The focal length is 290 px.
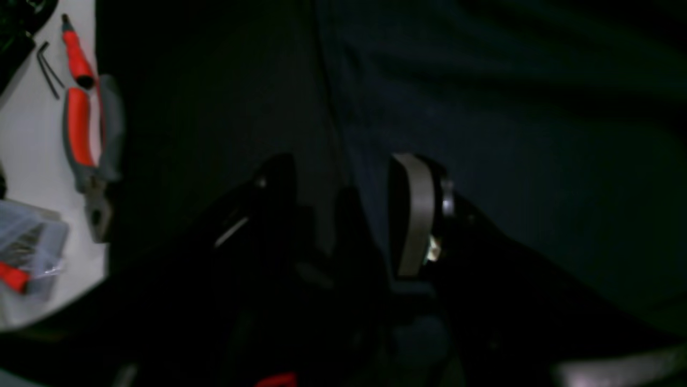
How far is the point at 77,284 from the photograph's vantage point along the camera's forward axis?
245 millimetres

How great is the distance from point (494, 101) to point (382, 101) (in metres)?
0.089

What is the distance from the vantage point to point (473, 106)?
0.773 ft

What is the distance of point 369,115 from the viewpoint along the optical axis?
0.811ft

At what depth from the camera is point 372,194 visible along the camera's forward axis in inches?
9.22

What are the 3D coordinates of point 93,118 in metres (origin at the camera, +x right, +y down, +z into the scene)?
(-0.251, -0.076, 0.282)

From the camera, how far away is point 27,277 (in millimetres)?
256

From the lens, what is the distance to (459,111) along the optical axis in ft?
0.781

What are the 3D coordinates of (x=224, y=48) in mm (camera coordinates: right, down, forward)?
(-119, -141, 276)

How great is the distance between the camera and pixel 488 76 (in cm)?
23.2

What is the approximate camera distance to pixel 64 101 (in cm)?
30.0

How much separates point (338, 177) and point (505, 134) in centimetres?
13.5

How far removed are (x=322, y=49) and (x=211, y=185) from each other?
15.3 centimetres

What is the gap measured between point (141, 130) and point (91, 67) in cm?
10.8

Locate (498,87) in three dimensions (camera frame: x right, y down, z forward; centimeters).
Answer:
(11.8, -8.6, 23.0)

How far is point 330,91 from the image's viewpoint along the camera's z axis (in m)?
0.251

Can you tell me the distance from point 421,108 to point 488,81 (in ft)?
0.181

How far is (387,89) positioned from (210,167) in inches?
6.62
